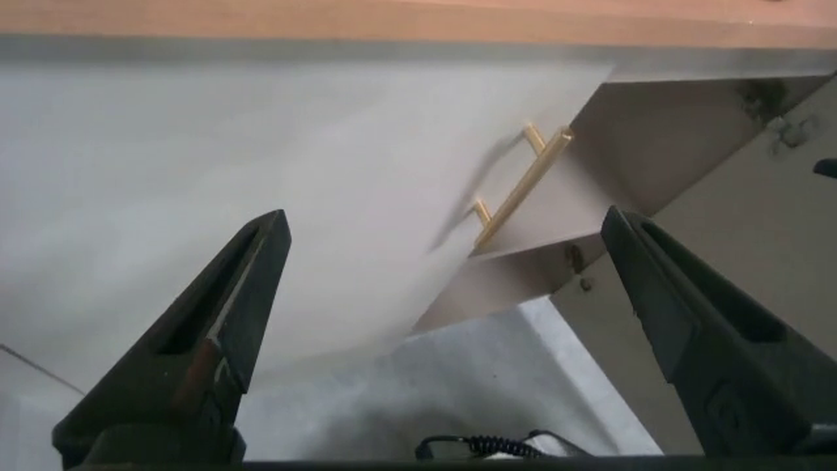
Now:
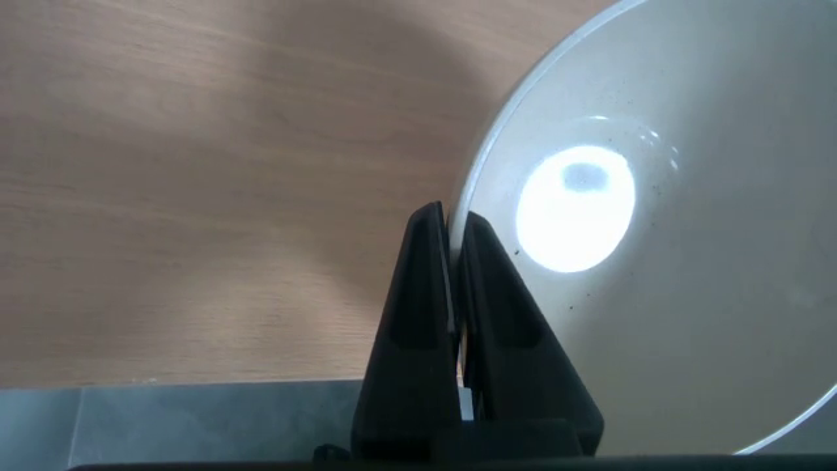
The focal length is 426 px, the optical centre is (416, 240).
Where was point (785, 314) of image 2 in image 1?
out of view
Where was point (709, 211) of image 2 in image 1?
out of view
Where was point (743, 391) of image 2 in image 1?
out of view
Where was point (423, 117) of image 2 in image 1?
out of view
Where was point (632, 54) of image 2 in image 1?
out of view
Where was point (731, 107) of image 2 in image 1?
out of view
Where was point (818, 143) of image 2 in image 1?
out of view
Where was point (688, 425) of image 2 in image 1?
out of view
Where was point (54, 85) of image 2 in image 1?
out of view
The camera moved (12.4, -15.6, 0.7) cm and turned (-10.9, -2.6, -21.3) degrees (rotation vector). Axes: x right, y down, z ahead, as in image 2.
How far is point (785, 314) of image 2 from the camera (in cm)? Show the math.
In image 1: out of view, so can't triangulate
Depth ~ 14.1 cm
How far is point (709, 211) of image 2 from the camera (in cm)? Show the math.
In image 1: out of view, so can't triangulate
Depth ~ 15.9 cm
